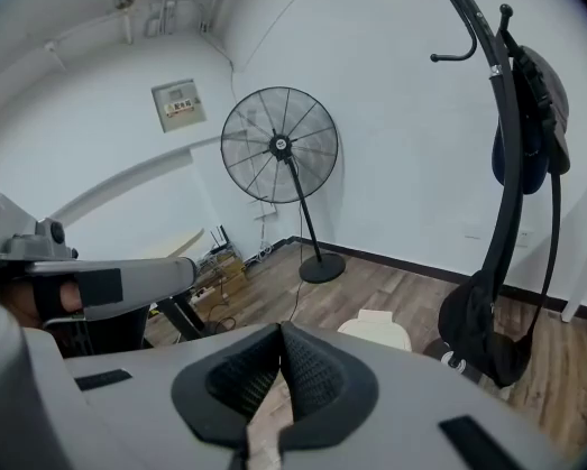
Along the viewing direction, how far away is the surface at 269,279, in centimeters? 167.6 centimeters
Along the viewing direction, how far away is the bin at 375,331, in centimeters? 44.9 centimeters
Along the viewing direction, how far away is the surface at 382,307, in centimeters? 96.6 centimeters
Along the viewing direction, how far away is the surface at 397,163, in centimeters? 93.3 centimeters
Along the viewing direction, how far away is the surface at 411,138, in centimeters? 80.0 centimeters
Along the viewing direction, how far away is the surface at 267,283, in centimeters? 163.1 centimeters
